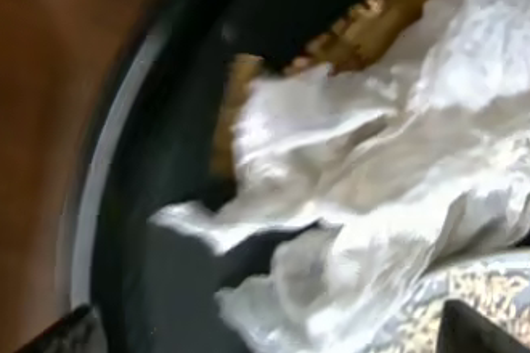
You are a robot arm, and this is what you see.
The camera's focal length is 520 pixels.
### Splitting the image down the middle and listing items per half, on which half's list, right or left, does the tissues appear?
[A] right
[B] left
A

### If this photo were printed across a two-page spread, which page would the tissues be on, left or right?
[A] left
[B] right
B

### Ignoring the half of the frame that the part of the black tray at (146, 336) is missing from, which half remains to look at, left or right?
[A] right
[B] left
B

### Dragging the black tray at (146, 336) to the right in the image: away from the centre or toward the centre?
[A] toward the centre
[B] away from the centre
A

